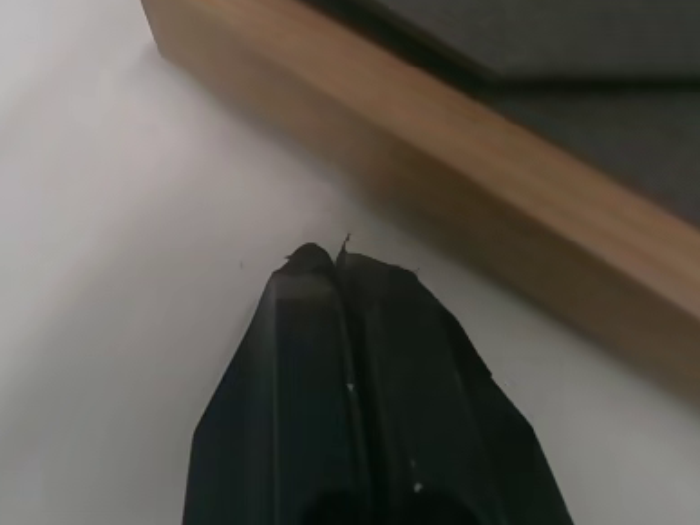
At what distance from the camera does pixel (x=4, y=377) appear? I need it in millimetres.
=> About 103 millimetres
Estimate the camera's range to pixel (x=272, y=285). I need it in millimetres.
=> About 78 millimetres
please estimate depth for pixel (x=324, y=225)
I need it in millimetres.
=> About 113 millimetres
What's the range from the camera to pixel (x=510, y=158)? I need it in millimetres.
=> About 91 millimetres
How far does pixel (x=585, y=57) lie from the point of view of this shot? I need it in millimetres.
=> About 93 millimetres
